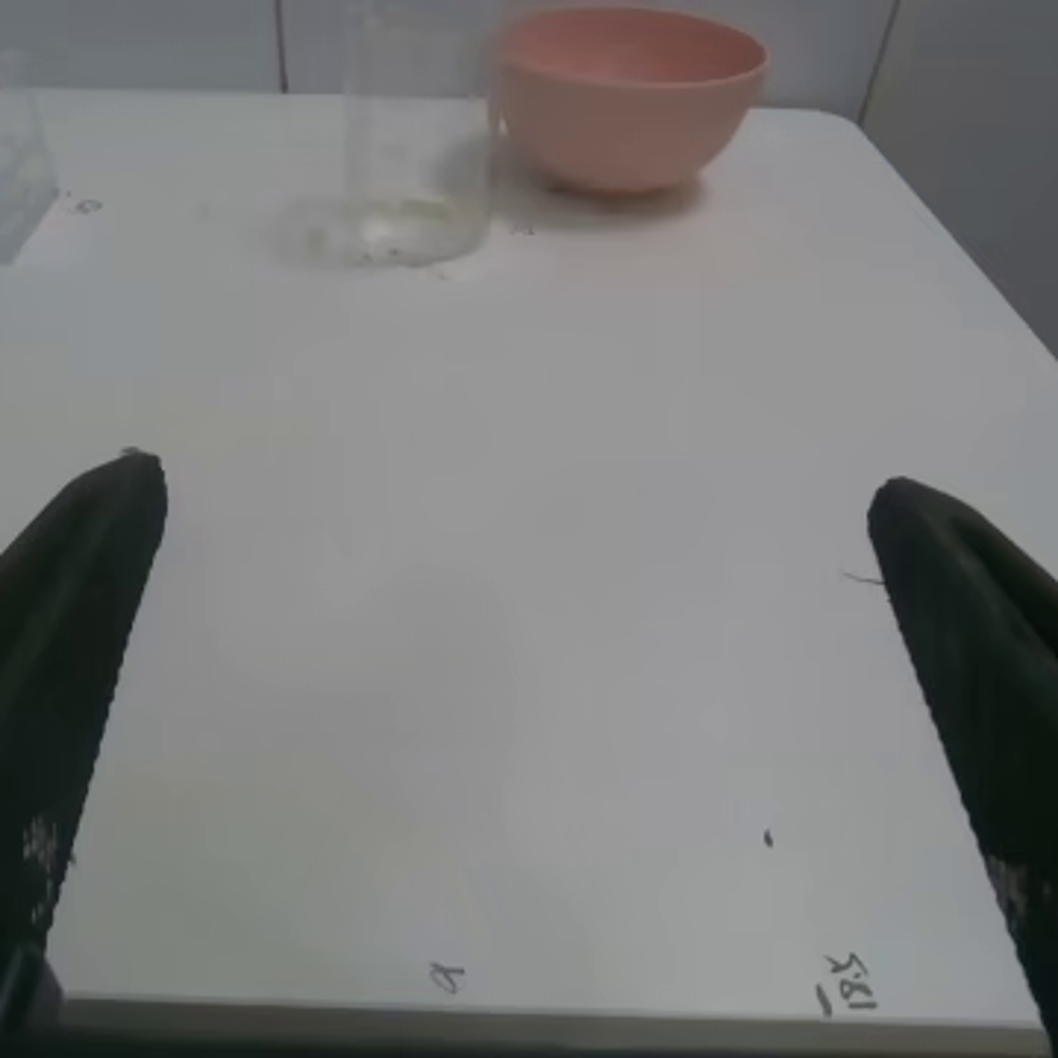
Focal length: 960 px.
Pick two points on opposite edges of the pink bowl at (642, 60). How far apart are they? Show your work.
Physical size ~ 12.6 cm
Edges: (497, 94), (746, 108)
Size in the image = sqrt((746 - 497)**2 + (108 - 94)**2) = 249 px
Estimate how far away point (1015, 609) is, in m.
0.095
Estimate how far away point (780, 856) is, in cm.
23.9
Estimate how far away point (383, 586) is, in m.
0.307
